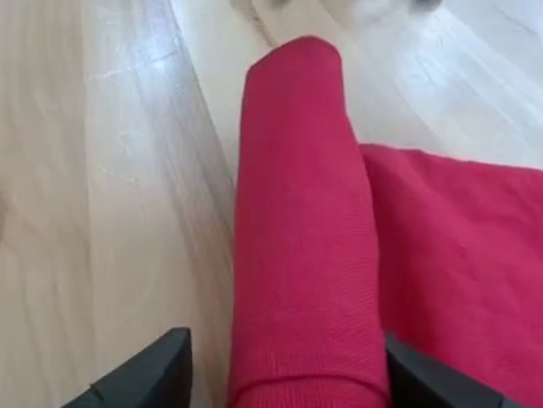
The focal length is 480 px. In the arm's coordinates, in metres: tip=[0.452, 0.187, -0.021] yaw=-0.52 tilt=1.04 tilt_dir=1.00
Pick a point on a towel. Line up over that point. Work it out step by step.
Towel: at (524, 269)
Spot straight below the gripper: (281, 345)
Gap right in the picture ≈ 0.069 m
Gap up in the picture ≈ 0.027 m
Picture right, in the arm's axes = (cos(yaw), sin(yaw)) = (cos(-0.52), sin(-0.52)) = (0.868, -0.497)
Picture up, in the arm's axes = (-sin(yaw), cos(yaw)) = (0.497, 0.868)
Move = gap right × picture right + gap up × picture up = 0.069 × (0.868, -0.497) + 0.027 × (0.497, 0.868) = (0.073, -0.011) m
Target = tip + move = (0.452, 0.187) + (0.073, -0.011) = (0.525, 0.176) m
Length of the move = √(0.073² + (-0.011)²) = 0.074 m
Lined up to begin with (within 0.02 m)? 0.074 ≥ 0.02, so no
